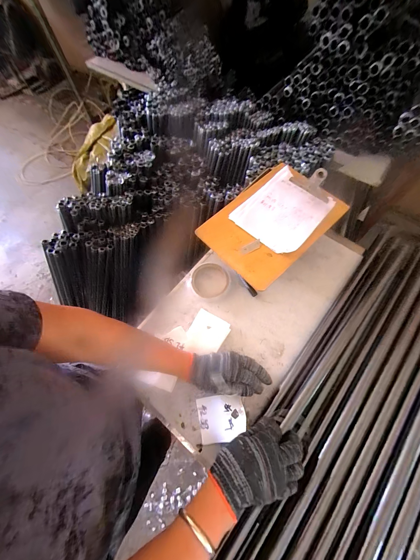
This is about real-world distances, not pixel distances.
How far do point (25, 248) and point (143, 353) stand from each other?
1.666 meters

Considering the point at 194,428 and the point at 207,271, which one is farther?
the point at 207,271

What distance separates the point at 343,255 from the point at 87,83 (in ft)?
8.129

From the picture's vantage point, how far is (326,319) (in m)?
0.484

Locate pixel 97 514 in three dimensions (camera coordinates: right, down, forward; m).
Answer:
(-0.134, 0.278, 0.258)

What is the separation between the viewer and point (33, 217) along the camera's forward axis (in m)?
1.632

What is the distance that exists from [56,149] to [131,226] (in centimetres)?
179.6

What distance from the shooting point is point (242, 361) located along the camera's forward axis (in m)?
0.409

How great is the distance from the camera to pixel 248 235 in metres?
0.449

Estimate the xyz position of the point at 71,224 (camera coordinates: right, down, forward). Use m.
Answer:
(-0.425, -0.171, 0.668)

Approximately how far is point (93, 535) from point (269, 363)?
35.7 centimetres

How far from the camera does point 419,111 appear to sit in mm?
521

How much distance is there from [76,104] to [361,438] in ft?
8.309

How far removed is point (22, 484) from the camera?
175mm

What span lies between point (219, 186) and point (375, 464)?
0.769 metres

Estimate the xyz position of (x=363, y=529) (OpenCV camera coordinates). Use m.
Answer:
(0.229, 0.373, 0.324)

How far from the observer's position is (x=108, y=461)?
0.942ft

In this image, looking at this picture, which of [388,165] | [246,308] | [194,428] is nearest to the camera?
[194,428]

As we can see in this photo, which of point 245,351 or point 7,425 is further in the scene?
point 245,351

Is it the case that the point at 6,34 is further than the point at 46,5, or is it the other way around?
the point at 6,34

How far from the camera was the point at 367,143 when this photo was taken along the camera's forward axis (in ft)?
2.151

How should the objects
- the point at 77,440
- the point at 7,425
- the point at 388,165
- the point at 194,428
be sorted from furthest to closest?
1. the point at 388,165
2. the point at 194,428
3. the point at 77,440
4. the point at 7,425

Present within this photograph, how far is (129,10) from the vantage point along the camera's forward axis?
0.653 metres
